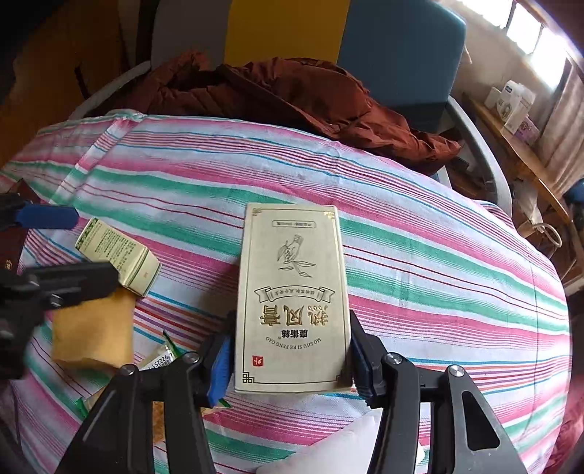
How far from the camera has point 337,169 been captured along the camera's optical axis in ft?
0.698

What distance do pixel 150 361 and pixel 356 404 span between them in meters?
0.133

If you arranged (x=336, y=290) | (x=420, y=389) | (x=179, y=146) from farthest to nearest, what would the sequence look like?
(x=179, y=146) → (x=336, y=290) → (x=420, y=389)

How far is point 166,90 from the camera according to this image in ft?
1.127

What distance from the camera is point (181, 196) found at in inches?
7.08

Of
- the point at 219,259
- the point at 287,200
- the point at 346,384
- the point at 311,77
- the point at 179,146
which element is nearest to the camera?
the point at 346,384

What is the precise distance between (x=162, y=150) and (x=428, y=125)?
29.81 inches

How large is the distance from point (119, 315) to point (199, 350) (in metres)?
0.079

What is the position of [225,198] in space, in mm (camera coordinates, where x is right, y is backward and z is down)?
(-56, -182, -32)

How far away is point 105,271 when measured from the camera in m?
0.079

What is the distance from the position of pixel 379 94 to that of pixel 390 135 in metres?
0.418

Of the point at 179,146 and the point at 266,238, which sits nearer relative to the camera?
the point at 266,238

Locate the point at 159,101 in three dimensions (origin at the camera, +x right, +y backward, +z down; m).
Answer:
(-0.255, -0.325, -0.272)

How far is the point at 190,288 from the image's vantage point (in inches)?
5.59

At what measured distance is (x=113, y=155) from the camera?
8.06 inches

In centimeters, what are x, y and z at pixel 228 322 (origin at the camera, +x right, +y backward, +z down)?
(-3.0, -9.7, 4.0)

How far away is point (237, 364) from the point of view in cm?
8.0

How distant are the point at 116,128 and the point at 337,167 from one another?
0.339 meters

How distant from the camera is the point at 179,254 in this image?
0.153m

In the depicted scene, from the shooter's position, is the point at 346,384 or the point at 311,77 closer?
the point at 346,384

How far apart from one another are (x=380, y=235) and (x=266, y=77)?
0.312m

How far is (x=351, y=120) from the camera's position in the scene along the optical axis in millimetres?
315

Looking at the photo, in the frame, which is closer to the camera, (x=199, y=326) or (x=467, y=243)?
(x=199, y=326)
